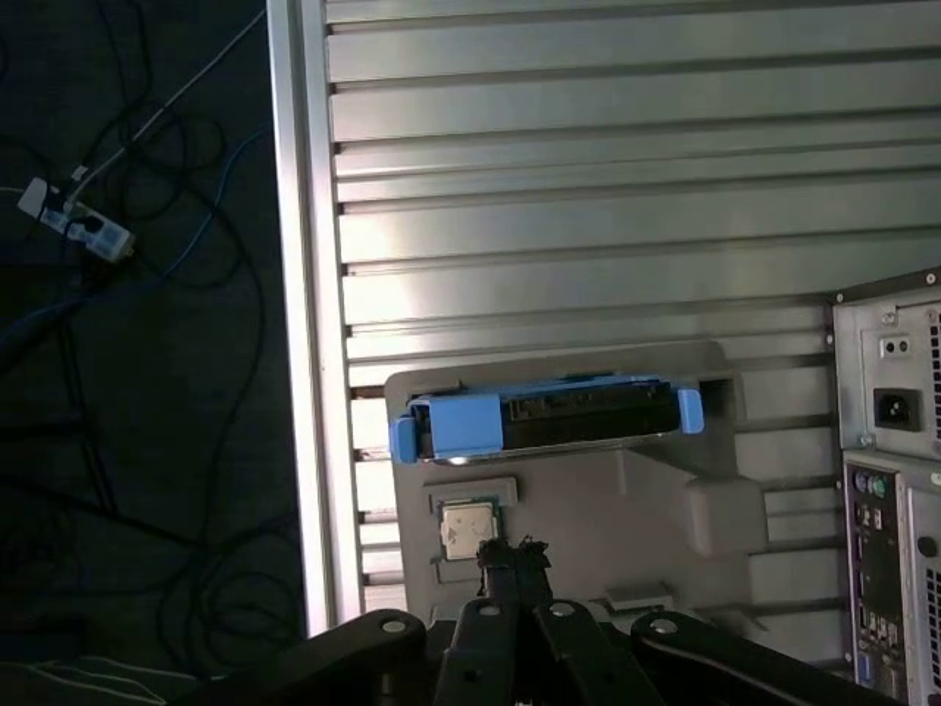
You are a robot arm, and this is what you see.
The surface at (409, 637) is 10.5 inches above the table.
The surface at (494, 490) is 0.7 inches above the table.
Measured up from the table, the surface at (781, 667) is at 11.0 inches.
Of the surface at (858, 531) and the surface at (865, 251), the surface at (865, 251) is lower.
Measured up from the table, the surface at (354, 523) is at 0.0 inches.
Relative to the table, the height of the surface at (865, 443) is 0.6 inches.
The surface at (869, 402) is 0.7 inches above the table.
